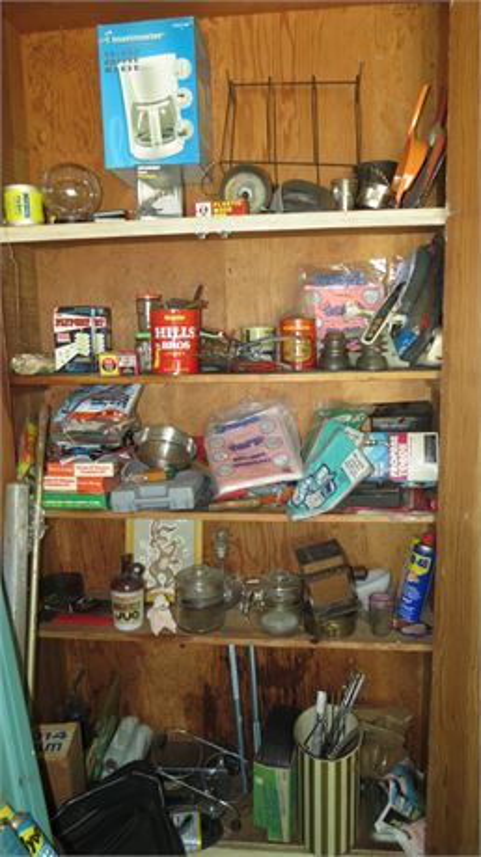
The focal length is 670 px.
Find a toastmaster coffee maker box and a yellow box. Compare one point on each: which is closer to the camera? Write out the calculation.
Toastmaster coffee maker box: at (155, 94), depth: about 141.1 cm
Yellow box: at (60, 761), depth: about 156.0 cm
Compare the depths: 141.1 < 156.0
Closer: toastmaster coffee maker box
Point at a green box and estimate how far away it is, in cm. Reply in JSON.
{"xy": [276, 802], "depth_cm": 159.4}
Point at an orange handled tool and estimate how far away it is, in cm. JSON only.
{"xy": [411, 153], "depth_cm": 141.3}
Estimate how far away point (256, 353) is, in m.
1.577
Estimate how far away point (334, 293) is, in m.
1.604
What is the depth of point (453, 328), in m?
1.343
